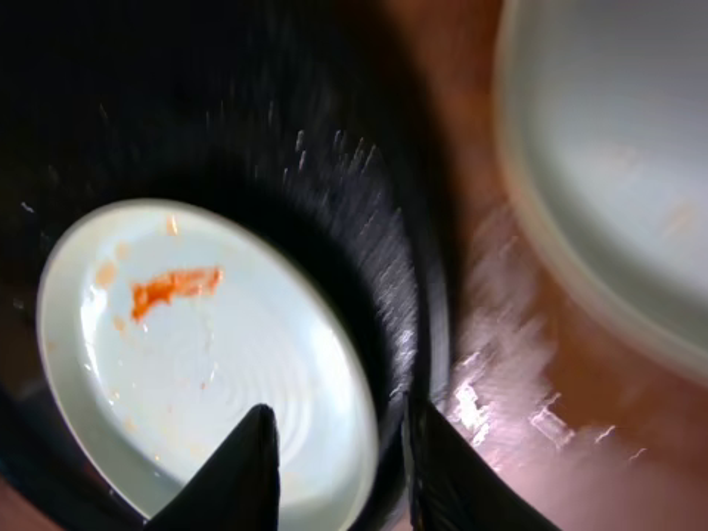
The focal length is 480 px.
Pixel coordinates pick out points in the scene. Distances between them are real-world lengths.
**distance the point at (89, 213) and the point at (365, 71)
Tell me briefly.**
Around 0.153 m.

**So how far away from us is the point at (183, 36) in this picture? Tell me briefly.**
Approximately 0.189 m.

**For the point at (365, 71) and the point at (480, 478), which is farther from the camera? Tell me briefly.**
The point at (365, 71), it's more distant.

